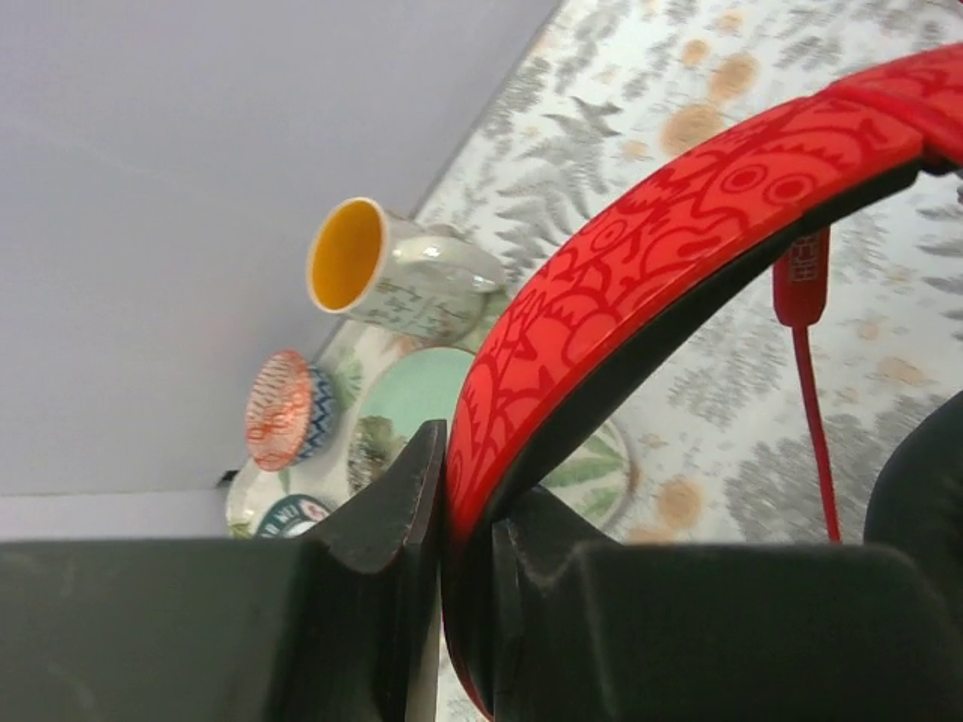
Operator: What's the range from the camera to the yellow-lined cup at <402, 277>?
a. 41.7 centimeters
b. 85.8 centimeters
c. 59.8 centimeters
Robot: a
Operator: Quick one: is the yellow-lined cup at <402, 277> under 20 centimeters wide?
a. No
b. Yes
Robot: b
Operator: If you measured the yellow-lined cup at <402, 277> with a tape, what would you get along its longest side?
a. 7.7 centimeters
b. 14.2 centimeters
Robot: b
